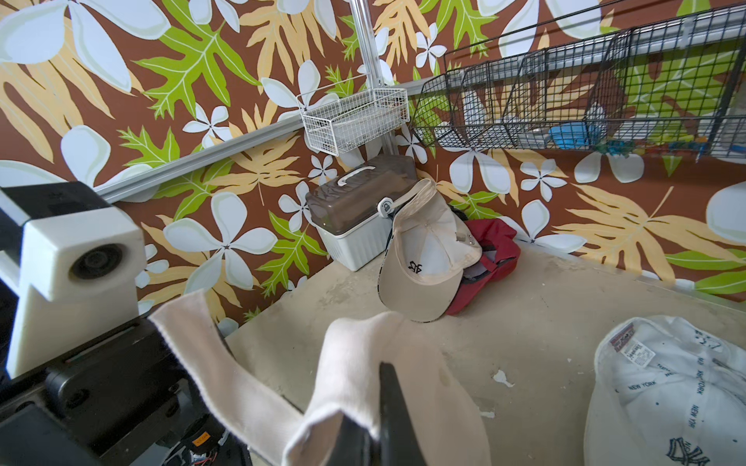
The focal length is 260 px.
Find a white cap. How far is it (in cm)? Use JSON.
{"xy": [433, 246], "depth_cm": 60.6}
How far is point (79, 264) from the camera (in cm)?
11.5
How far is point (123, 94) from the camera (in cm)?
51.2
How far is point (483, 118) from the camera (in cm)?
63.2
